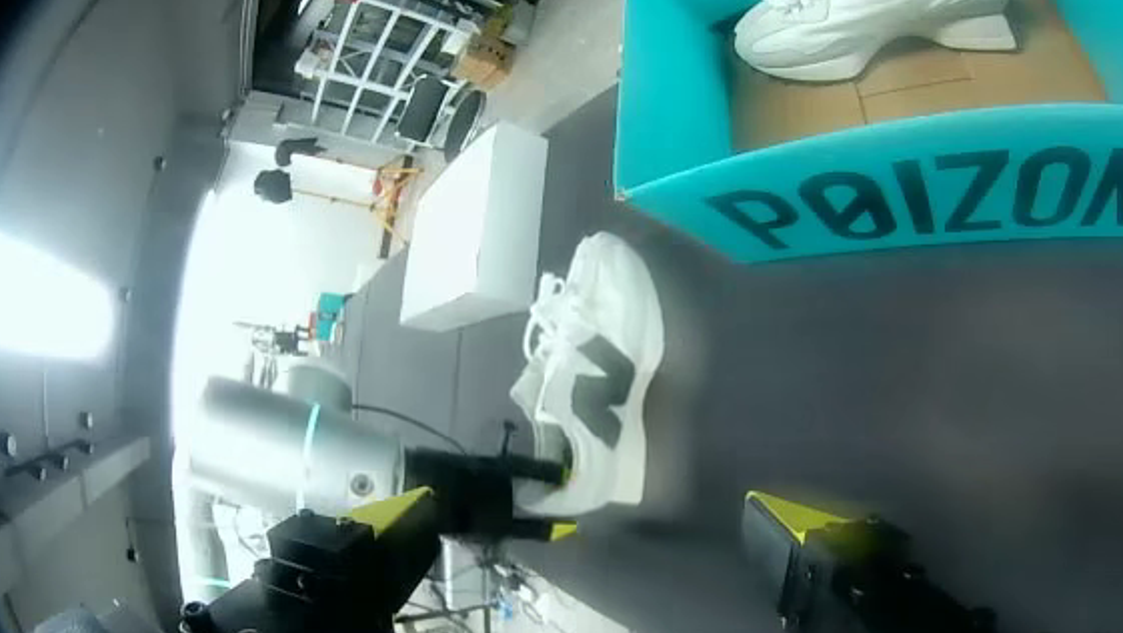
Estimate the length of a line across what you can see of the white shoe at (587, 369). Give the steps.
Real size: about 28.5 cm
Edge pixels: (566, 515), (607, 236)
Size in the image = sqrt((607 - 566)^2 + (515 - 236)^2) = 282 px
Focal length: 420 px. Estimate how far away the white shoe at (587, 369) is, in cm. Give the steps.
Distance = focal length * real size / size in the image = 420 * 28.5 / 282 = 42.4 cm
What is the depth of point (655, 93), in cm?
29.1
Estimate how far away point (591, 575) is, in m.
0.46
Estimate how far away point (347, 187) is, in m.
4.06
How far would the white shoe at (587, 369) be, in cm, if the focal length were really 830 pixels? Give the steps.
Distance = focal length * real size / size in the image = 830 * 28.5 / 282 = 83.9 cm
